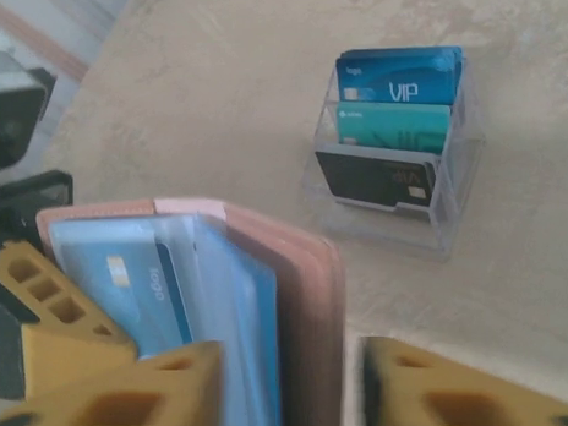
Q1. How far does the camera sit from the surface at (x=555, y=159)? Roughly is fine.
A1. 306 mm

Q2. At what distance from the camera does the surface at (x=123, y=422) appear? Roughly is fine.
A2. 76 mm

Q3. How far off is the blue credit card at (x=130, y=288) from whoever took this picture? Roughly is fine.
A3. 171 mm

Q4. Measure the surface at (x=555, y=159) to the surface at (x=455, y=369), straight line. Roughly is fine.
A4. 278 mm

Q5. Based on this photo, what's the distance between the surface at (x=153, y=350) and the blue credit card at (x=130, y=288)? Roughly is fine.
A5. 24 mm

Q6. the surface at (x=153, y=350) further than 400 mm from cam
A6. no

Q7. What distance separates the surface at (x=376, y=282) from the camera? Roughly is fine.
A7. 342 mm

